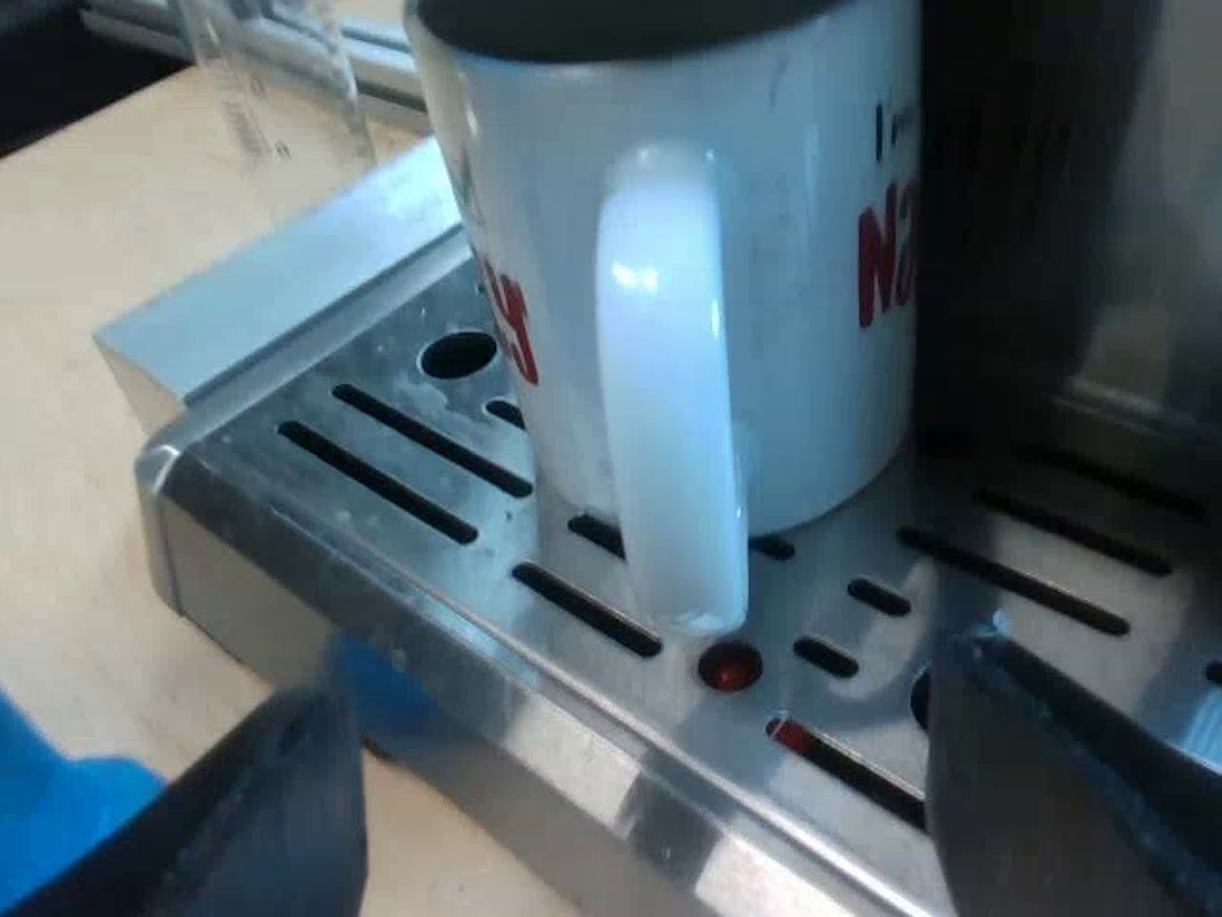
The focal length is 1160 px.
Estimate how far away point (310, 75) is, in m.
0.372
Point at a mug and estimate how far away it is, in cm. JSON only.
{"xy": [690, 209], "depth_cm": 15.2}
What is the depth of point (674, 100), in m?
0.157
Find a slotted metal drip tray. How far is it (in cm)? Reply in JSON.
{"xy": [371, 497], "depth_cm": 24.4}
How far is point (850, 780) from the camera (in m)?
0.181
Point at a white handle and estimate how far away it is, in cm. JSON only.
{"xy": [663, 367], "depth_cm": 14.6}
